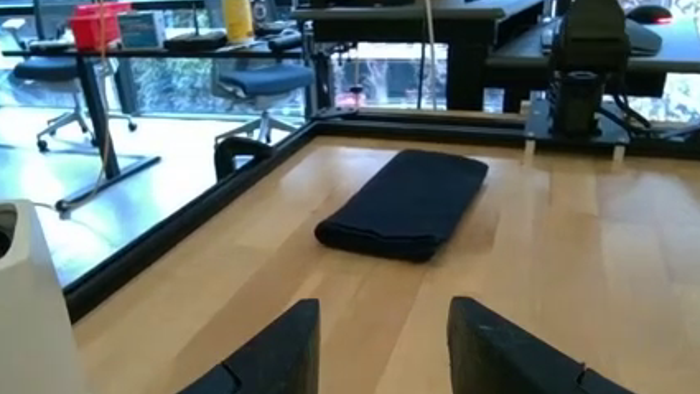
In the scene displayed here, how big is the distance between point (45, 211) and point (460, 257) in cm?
259.6

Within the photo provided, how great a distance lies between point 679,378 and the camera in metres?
0.322

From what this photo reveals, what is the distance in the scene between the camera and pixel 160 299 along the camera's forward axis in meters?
0.418

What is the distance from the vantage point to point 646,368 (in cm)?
33.2

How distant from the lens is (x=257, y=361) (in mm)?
75

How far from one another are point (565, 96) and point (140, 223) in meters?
2.087

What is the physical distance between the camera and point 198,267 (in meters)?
0.463

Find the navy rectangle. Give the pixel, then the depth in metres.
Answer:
(404, 201), 0.530 metres

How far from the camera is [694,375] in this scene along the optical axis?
32.5 cm

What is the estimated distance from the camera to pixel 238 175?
63.0cm

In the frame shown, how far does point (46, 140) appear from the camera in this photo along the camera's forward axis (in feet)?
11.315

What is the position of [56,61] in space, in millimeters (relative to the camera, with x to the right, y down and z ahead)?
(-1561, -716, 2835)

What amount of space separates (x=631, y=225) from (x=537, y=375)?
502mm

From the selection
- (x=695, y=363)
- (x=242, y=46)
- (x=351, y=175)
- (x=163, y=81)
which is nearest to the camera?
(x=695, y=363)

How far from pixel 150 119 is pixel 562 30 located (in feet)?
11.143

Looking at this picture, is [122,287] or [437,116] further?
[437,116]

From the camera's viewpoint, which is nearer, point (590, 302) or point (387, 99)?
point (590, 302)

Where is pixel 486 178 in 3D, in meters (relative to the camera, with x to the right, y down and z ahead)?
(0.158, -0.020, 0.627)
